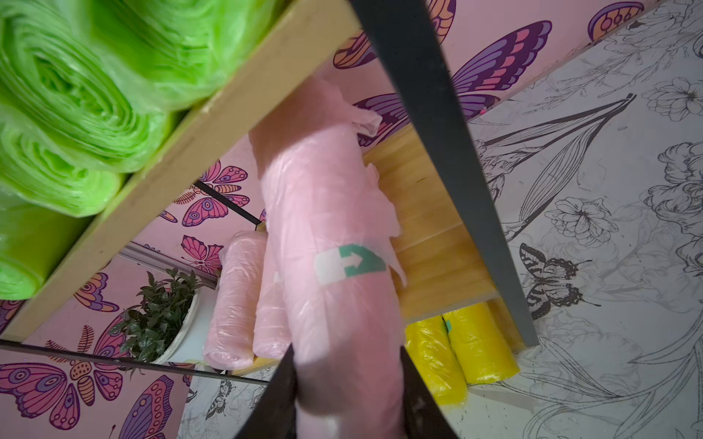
The camera sees the smooth green-and-white label at column 350, row 263 at a depth of 0.077 m.
Point column 599, row 33 lies at roughly 0.410 m from the camera.
Measured from the camera, point column 281, row 394 is 0.070 m away.
Point column 560, row 385 has a depth from the camera of 0.240 m.
Measured from the camera, point column 307, row 329 is 0.075 m away.
The distance of the smooth green-and-white label at column 350, row 263 from point column 285, row 58 is about 0.054 m.
Along the camera's viewing axis, point column 325, row 53 is 0.057 m out.
